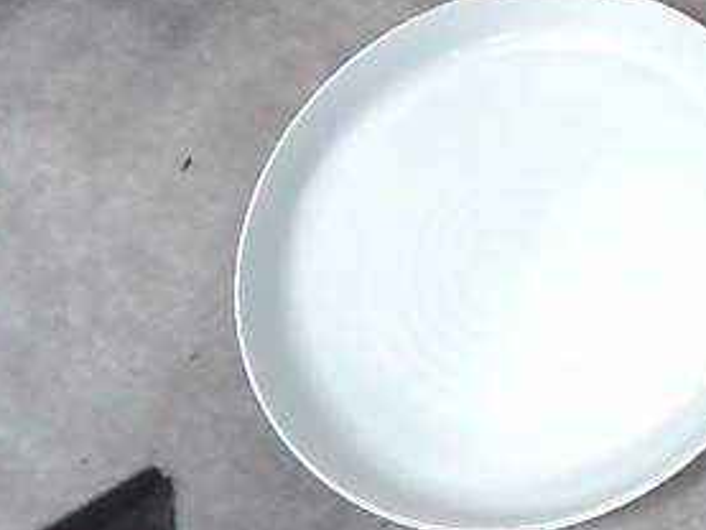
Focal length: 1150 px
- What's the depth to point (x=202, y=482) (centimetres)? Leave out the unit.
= 39.0
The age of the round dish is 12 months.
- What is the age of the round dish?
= The round dish is 12 months old.
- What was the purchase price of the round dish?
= The photo cannot show that.
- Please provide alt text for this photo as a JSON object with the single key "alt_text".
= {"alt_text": "A round white plate with a raised rim on a mottled grey surface, with a dark object at the lower left edge."}
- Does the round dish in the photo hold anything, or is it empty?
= The round dish is empty.
